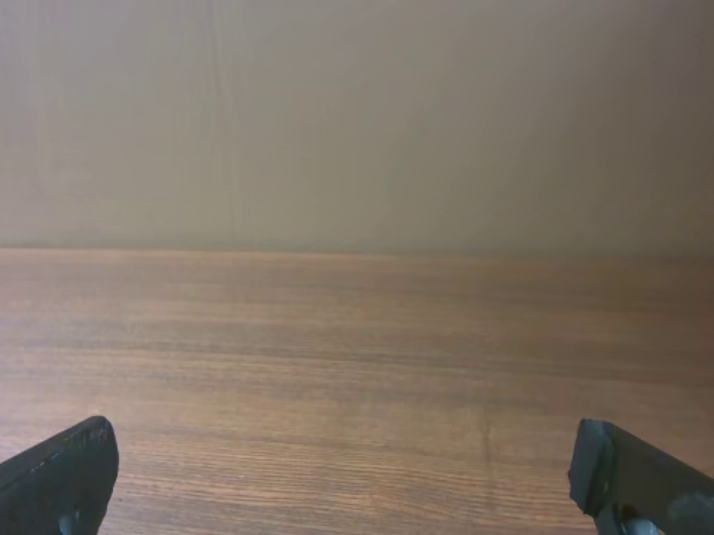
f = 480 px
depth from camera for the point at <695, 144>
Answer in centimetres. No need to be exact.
56 cm
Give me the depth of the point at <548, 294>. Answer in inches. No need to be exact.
21 in
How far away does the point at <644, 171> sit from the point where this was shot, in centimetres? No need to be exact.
58 cm
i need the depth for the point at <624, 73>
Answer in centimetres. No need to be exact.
53 cm
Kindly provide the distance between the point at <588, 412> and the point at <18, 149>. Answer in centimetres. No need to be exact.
73 cm
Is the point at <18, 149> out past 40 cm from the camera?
yes
